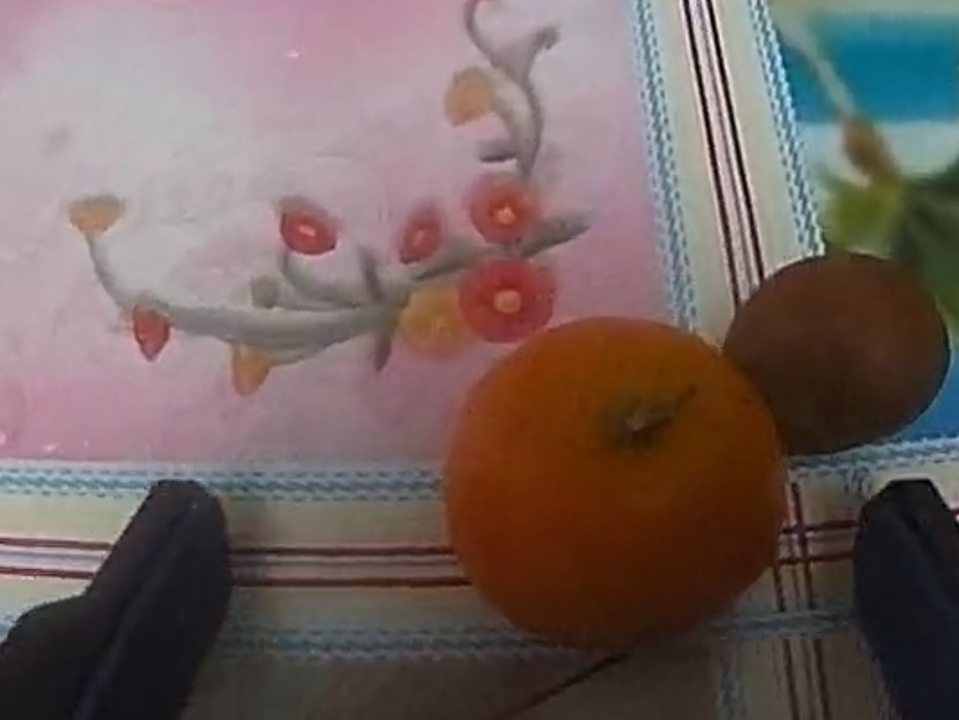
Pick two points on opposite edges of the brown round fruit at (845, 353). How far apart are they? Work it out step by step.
Physical size ≈ 2.3 cm
Edge pixels: (790, 264), (895, 434)
Size in the image = √((895 − 790)² + (434 − 264)²) = 200 px
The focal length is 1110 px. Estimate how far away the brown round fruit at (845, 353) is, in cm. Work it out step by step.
Distance from the camera = focal length × physical size / size in the image = 1110 × 2.3 / 200 = 12.8 cm
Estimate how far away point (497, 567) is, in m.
0.102
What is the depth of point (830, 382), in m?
0.118
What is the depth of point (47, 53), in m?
0.167
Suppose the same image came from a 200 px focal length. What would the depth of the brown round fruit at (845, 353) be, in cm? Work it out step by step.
Distance from the camera = focal length × physical size / size in the image = 200 × 2.3 / 200 = 2.3 cm
